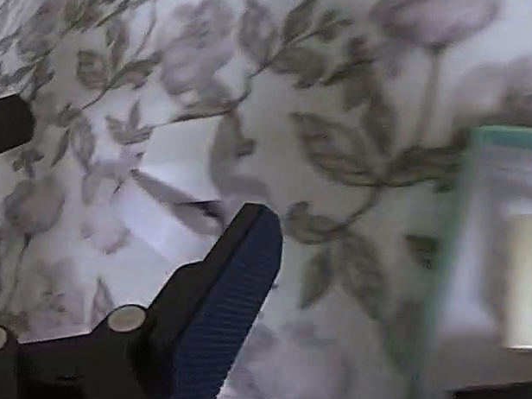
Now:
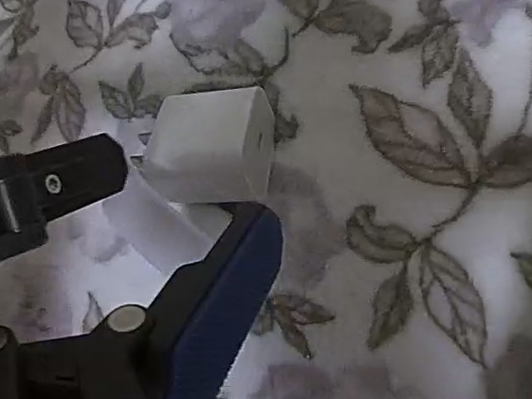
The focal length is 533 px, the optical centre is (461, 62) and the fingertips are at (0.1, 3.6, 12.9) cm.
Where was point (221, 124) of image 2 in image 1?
[195, 143]
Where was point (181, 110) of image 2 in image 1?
[167, 135]
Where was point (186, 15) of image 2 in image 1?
[173, 61]
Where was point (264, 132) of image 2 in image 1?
[229, 149]
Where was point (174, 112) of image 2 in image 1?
[161, 137]
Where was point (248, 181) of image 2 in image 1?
[216, 186]
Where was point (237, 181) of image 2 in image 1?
[208, 186]
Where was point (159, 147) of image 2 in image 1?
[150, 162]
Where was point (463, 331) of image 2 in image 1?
[368, 295]
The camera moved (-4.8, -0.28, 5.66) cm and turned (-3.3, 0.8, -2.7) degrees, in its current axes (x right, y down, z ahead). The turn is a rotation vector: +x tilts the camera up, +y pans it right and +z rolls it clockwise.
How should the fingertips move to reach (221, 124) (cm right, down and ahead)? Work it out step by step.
Match in image 1: (195, 143)
Lens distortion: too large to triangulate
Depth ~ 17.5 cm
Right of the camera ~ -8.5 cm
Down from the camera ~ 2.2 cm
Offset = (right, down, depth) - fingertips = (-8.5, 2.2, 17.5) - (0.1, 3.6, 12.9) = (-8.6, -1.4, 4.6) cm
Between the fingers? no
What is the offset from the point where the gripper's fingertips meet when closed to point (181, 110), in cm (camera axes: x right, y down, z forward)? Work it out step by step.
Match in image 1: (167, 135)
Lens distortion: too large to triangulate
Depth ~ 18.1 cm
Right of the camera ~ -10.6 cm
Down from the camera ~ 1.8 cm
Offset = (right, down, depth) - fingertips = (-10.6, 1.8, 18.1) - (0.1, 3.6, 12.9) = (-10.7, -1.8, 5.2) cm
Between the fingers? no
